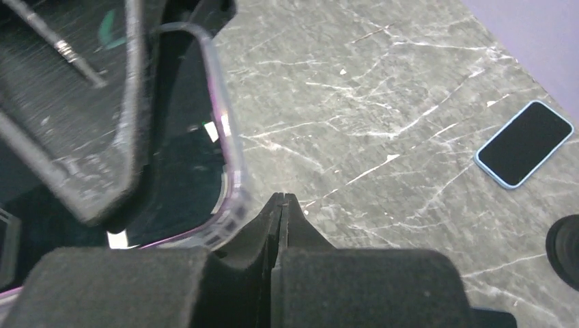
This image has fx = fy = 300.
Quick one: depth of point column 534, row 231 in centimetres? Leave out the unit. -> 42.8
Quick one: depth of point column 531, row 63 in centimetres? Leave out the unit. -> 49.5
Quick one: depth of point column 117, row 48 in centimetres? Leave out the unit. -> 7.8
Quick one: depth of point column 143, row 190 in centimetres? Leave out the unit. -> 6.8
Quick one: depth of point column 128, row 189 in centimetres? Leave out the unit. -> 6.3
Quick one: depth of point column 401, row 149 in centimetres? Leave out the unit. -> 48.0
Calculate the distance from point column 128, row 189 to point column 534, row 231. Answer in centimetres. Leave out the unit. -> 53.9
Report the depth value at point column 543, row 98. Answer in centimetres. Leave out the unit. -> 48.6
